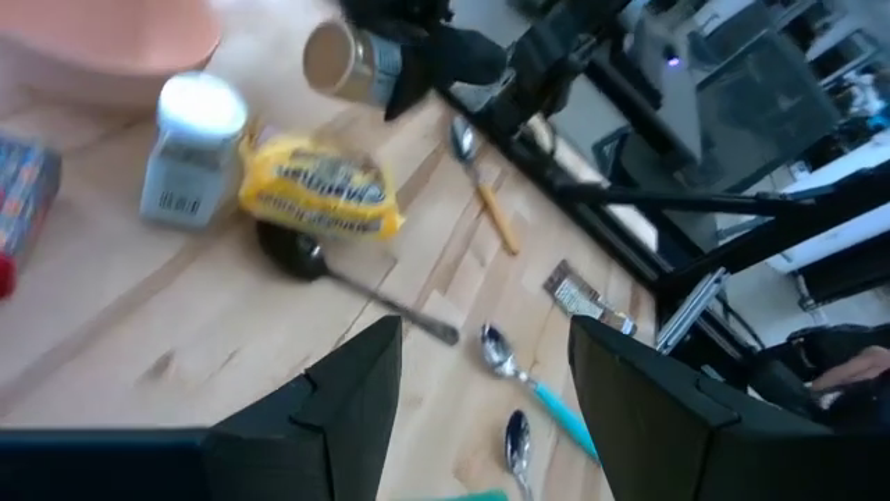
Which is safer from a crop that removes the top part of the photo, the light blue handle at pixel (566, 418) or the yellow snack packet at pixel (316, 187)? the light blue handle
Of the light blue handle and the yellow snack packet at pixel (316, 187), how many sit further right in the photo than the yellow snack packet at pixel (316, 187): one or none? one
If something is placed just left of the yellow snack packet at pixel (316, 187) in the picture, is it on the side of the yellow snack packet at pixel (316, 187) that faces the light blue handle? no
